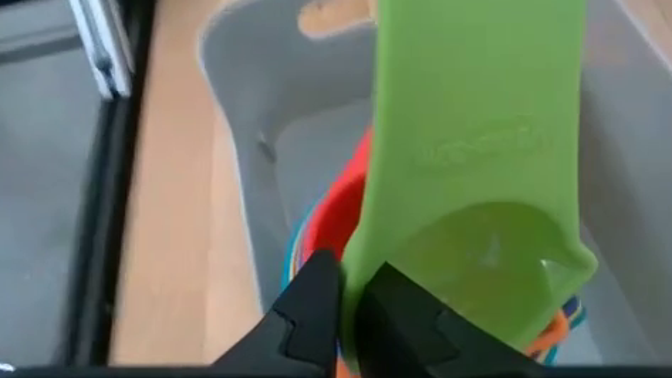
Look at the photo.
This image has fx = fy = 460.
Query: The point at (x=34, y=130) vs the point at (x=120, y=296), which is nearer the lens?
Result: the point at (x=120, y=296)
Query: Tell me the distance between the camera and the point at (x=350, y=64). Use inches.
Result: 8.0 inches
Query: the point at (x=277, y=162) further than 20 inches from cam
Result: no
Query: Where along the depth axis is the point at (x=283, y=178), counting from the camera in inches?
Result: 8.6 inches
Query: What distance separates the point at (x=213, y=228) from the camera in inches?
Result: 8.7 inches
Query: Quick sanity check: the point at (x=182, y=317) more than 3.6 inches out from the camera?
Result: yes
